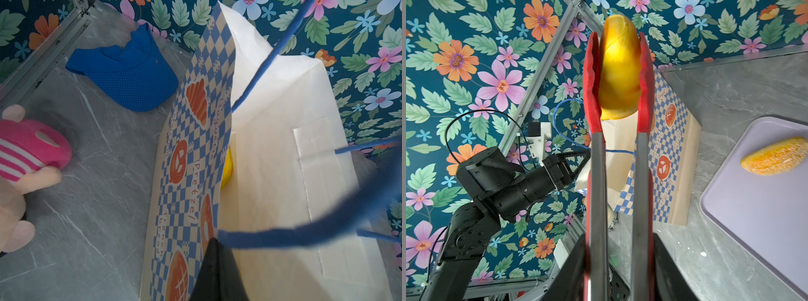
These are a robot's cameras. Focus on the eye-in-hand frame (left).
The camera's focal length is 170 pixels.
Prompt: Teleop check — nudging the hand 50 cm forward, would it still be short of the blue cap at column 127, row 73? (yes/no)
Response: no

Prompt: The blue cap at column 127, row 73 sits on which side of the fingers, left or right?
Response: left

